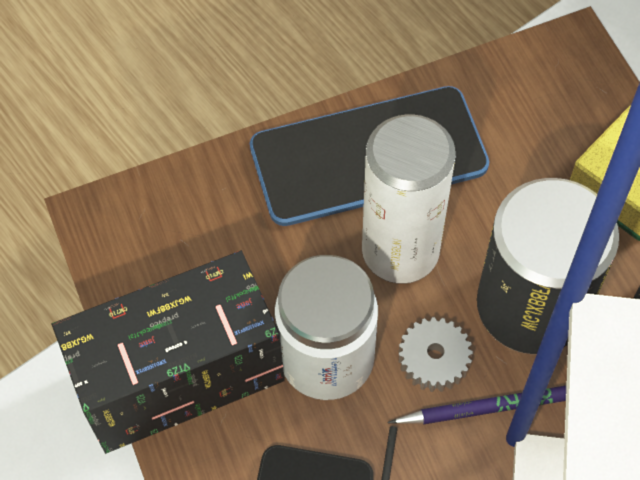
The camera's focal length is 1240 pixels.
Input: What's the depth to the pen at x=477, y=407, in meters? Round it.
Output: 0.79 m.
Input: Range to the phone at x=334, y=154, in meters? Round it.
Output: 0.88 m.
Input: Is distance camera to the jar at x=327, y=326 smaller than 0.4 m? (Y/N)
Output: N.
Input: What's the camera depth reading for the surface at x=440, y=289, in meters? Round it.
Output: 0.84 m.
